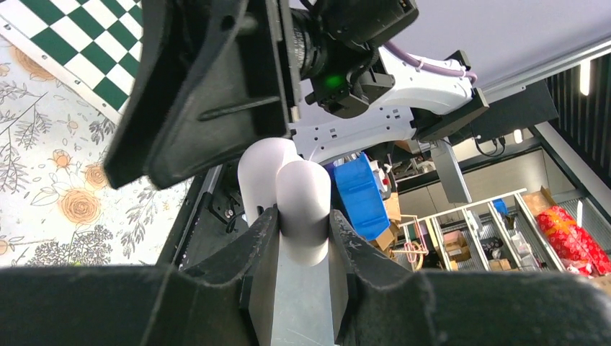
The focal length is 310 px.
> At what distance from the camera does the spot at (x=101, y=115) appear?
Estimated at 15.4 inches.
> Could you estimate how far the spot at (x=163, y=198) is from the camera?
About 17.0 inches.
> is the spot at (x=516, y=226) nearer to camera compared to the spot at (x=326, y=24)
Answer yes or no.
No.
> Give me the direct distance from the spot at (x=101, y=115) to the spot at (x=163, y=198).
Roughly 5.1 inches in a straight line.
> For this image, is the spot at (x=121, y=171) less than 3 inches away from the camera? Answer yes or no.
No.
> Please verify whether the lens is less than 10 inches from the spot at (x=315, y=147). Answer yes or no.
No.
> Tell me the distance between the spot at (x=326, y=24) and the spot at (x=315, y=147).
It comes to 11.2 inches.
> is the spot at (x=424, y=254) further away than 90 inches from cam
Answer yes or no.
Yes.
